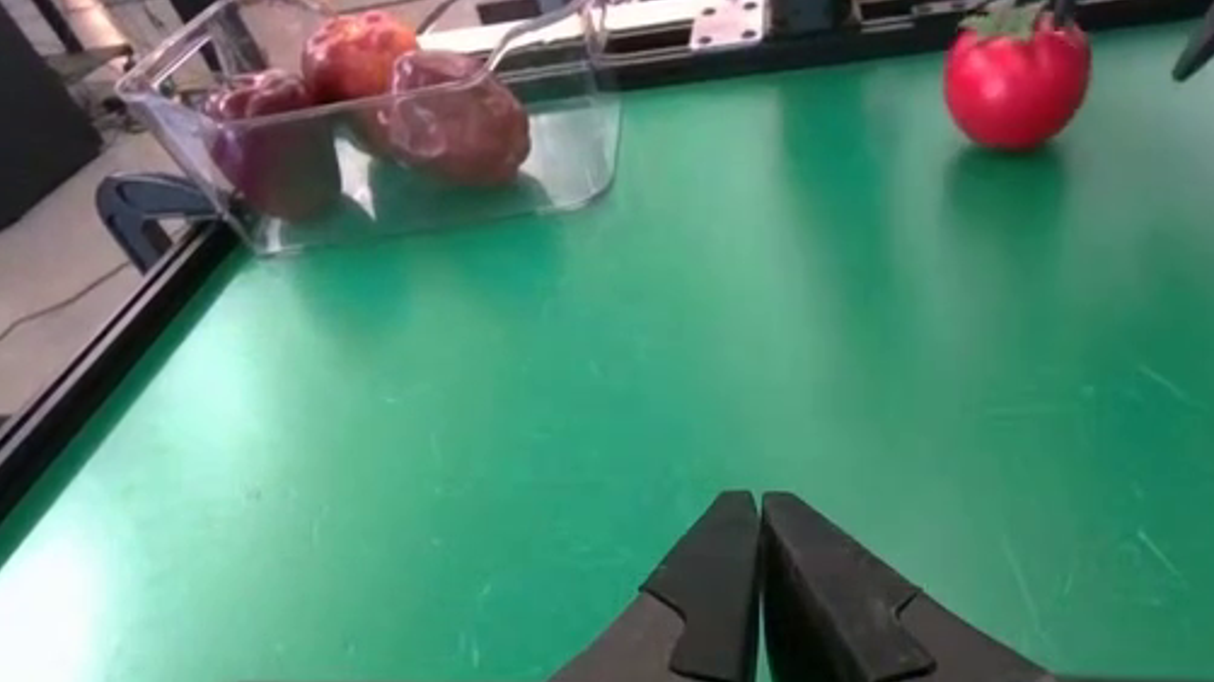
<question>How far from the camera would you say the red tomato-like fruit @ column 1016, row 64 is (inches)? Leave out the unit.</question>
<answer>14.7</answer>
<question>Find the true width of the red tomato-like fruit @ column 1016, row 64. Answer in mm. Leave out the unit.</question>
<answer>68</answer>
